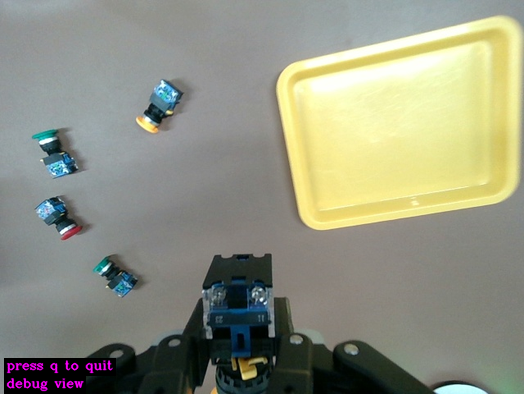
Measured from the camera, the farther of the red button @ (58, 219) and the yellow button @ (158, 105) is the red button.
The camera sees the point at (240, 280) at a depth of 138 millimeters.
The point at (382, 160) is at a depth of 509 millimeters.
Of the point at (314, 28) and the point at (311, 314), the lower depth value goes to the point at (314, 28).
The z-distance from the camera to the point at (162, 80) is 482 millimeters.
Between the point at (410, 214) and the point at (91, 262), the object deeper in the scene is the point at (91, 262).
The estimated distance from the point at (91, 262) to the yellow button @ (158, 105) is 349 millimeters.
